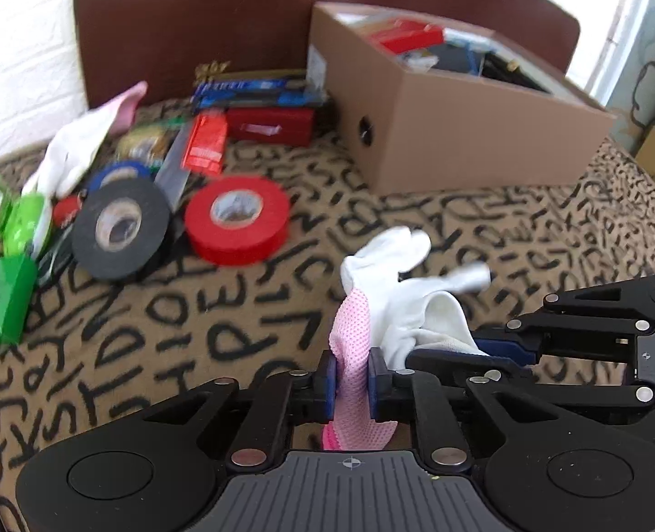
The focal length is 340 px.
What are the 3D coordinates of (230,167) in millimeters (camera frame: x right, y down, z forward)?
(-87, -87, 286)

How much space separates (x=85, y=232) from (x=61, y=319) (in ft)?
0.202

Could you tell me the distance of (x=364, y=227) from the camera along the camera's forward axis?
25.6cm

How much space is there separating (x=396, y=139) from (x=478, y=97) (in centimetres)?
7.4

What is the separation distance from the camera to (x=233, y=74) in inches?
15.68

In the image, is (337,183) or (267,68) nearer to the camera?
(337,183)

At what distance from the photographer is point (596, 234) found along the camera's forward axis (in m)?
0.303

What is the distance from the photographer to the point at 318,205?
26.5 cm

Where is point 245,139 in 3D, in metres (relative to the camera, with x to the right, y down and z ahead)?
(-0.081, -0.124, 0.313)

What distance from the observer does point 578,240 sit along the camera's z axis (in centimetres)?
29.0

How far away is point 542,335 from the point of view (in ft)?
0.424

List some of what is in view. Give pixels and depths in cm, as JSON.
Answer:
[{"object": "red tape roll", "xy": [237, 218], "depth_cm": 22.5}, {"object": "cardboard box", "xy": [463, 127], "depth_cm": 24.2}, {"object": "dark brown headboard-like panel", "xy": [198, 26], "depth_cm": 33.0}, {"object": "black tape roll", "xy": [121, 227], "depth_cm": 20.2}]

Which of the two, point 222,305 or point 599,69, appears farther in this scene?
point 599,69

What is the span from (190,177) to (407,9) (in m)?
0.390

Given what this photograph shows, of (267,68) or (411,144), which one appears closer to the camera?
(411,144)

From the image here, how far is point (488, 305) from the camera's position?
221mm

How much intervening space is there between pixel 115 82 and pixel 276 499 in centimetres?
49.2

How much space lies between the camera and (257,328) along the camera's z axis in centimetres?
19.2
